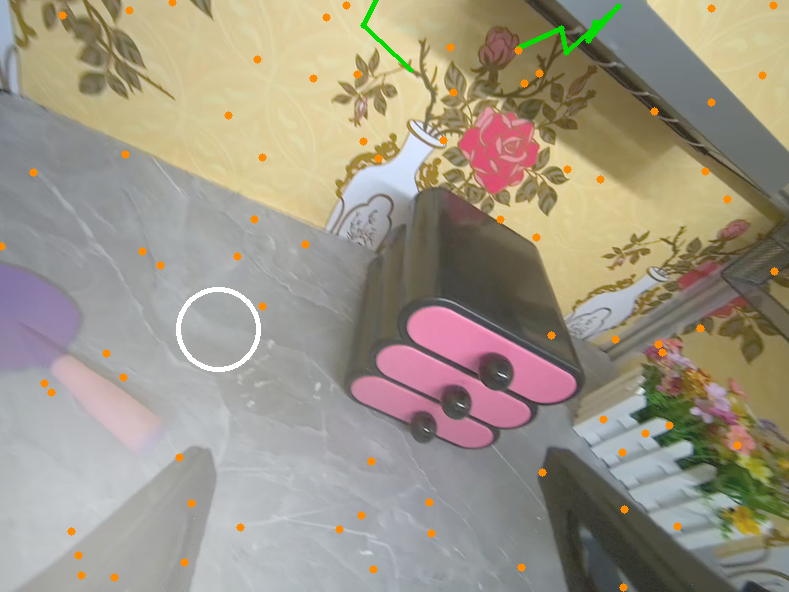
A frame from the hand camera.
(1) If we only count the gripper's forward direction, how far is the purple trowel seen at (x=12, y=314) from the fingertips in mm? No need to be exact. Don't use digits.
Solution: One hundred eighty-one millimetres.
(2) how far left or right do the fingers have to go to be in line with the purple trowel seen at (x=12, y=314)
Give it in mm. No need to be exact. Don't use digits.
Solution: Left: three hundred millimetres.
